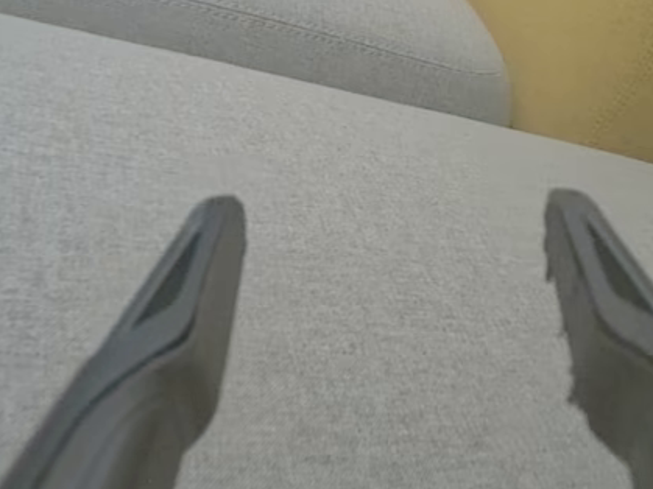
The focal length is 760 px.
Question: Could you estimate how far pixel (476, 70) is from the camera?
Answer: 61.4 cm

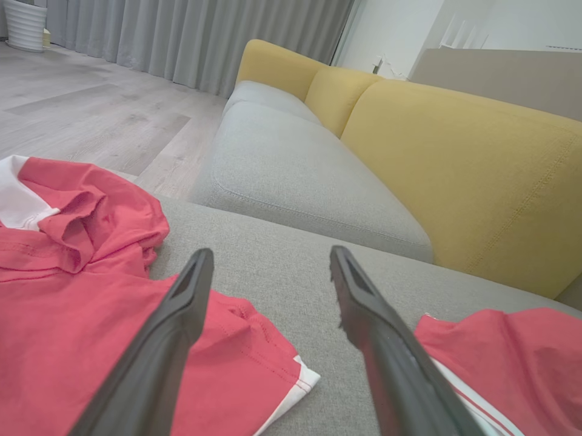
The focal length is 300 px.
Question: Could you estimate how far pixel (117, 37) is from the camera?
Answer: 307.0 cm

